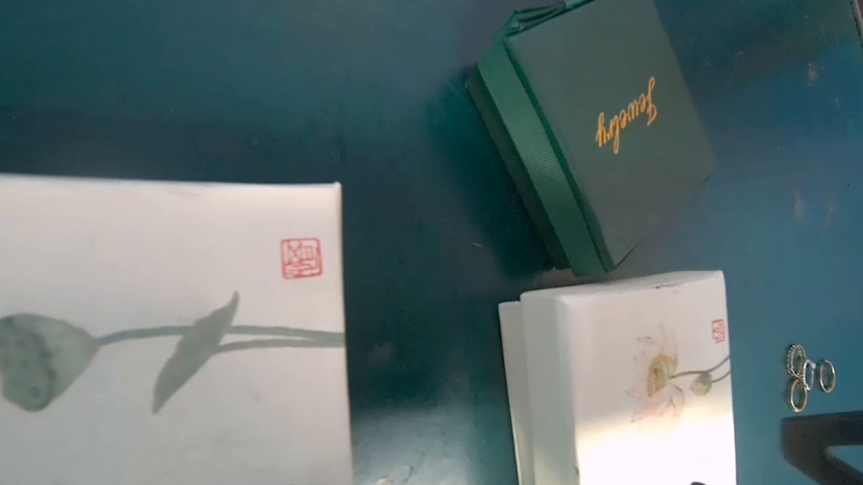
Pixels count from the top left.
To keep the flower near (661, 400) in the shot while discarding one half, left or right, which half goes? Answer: Left.
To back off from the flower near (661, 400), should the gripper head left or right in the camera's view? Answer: Left.
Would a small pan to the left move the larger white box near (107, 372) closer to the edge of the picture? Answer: No.
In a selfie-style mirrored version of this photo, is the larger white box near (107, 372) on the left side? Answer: No.
